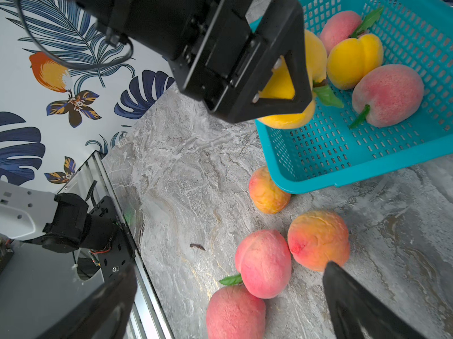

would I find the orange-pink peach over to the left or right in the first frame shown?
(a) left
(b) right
b

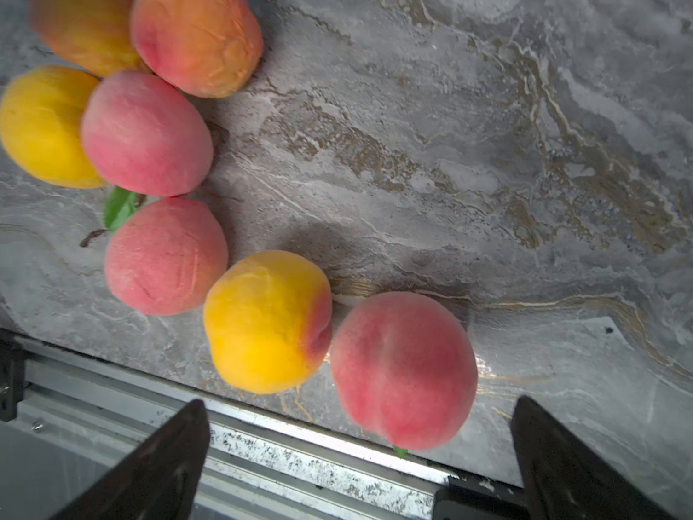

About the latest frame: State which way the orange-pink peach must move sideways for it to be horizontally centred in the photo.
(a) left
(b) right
b

